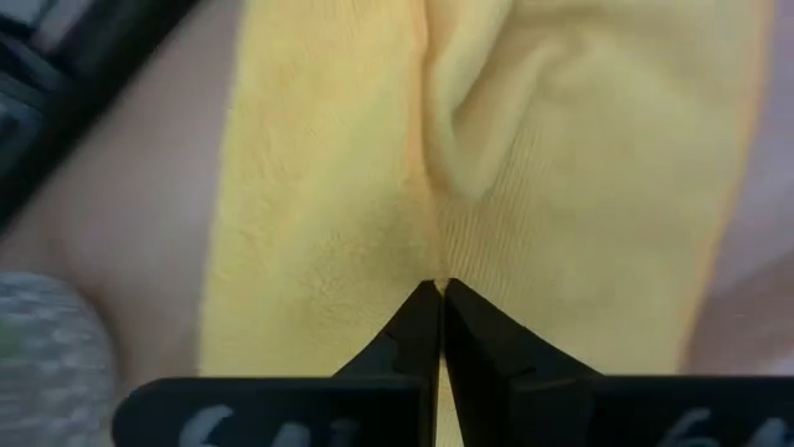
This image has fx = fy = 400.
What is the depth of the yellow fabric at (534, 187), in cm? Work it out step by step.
Actual span ≈ 17.3 cm
Opposite edges: (220, 187), (733, 187)
Apparent span = 733 - 220 = 513 px
Distance from the camera = focal length · actual span / apparent span = 400 · 17.3 / 513 = 13.5 cm
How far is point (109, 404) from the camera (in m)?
0.160
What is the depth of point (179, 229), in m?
0.165
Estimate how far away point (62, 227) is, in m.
0.178
